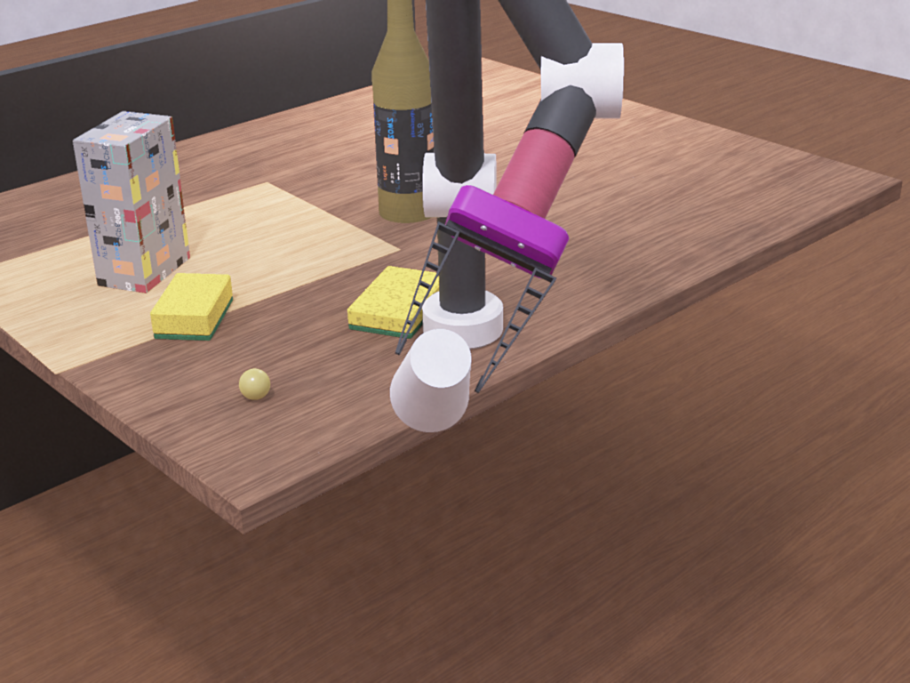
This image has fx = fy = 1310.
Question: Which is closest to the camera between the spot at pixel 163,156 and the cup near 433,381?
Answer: The cup near 433,381

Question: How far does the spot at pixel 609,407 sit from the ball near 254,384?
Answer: 4.1 ft

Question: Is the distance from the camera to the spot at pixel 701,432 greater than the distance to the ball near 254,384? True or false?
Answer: True

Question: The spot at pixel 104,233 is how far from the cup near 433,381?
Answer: 2.1 ft

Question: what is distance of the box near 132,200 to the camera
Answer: 4.7 ft

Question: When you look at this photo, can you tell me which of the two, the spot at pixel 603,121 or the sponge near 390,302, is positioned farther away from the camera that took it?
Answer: The spot at pixel 603,121

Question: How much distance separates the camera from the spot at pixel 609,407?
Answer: 7.9 ft

